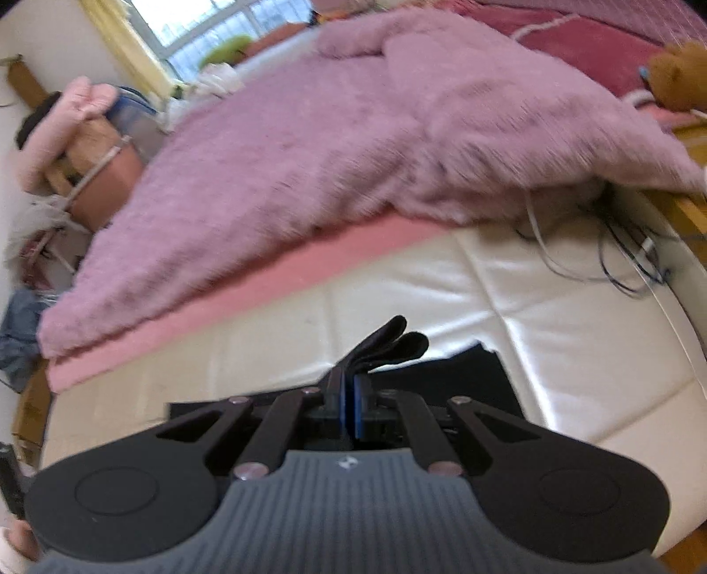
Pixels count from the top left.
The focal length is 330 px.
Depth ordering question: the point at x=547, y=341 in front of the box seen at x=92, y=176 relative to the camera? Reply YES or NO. YES.
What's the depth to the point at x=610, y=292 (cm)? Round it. 29
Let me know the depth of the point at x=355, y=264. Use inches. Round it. 18
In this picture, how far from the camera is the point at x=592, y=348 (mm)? 265
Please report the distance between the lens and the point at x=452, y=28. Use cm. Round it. 61
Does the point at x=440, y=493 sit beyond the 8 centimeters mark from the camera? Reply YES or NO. NO.
